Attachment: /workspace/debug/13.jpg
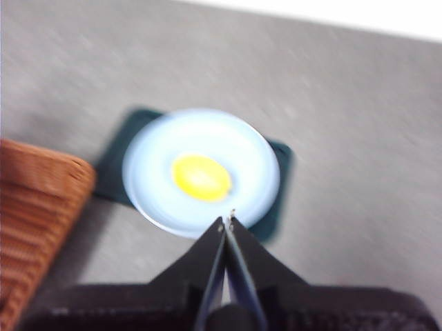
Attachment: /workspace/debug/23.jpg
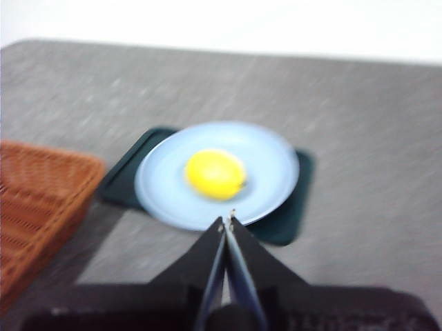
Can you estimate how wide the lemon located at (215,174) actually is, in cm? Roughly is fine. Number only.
7
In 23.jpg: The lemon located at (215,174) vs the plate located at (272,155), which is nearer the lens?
lemon
